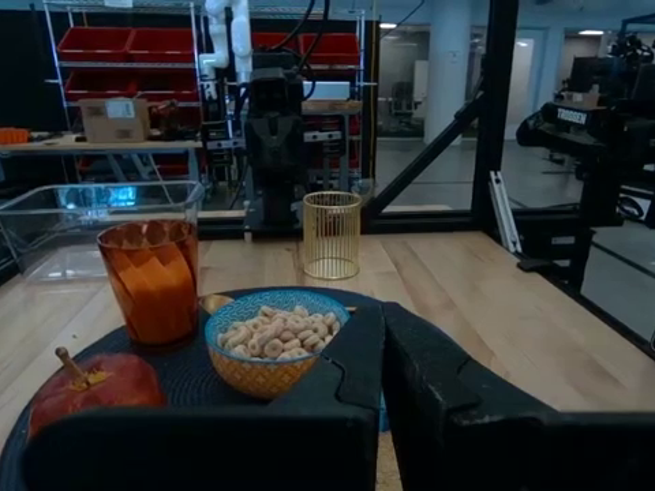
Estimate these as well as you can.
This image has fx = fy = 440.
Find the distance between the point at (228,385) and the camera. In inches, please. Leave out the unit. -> 15.3
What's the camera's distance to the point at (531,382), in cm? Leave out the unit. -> 39.0
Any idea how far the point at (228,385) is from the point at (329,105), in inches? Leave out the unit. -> 96.3
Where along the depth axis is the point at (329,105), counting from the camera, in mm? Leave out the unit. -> 2638
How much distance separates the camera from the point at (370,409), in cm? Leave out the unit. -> 5.6
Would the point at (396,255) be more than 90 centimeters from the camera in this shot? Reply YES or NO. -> NO
